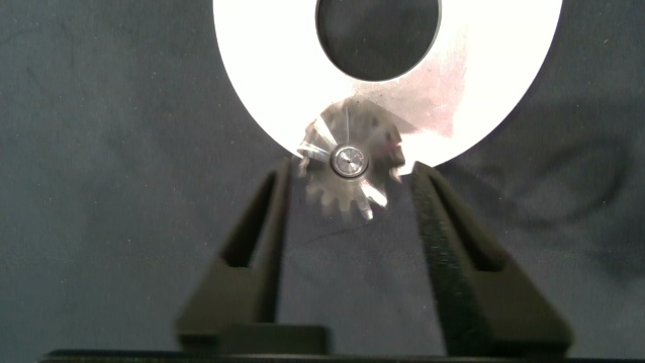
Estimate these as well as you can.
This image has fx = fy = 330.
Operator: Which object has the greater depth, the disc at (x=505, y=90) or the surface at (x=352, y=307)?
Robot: the surface at (x=352, y=307)
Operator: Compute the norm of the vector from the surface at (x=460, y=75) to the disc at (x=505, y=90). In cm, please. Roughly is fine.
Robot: approximately 2 centimeters
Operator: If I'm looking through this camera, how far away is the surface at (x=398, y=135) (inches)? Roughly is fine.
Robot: approximately 5 inches
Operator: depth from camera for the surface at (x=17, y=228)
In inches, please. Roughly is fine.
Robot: approximately 8 inches
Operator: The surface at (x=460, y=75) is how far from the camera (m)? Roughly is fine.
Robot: approximately 0.14 meters
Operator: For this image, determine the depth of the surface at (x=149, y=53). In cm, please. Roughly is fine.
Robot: approximately 15 centimeters
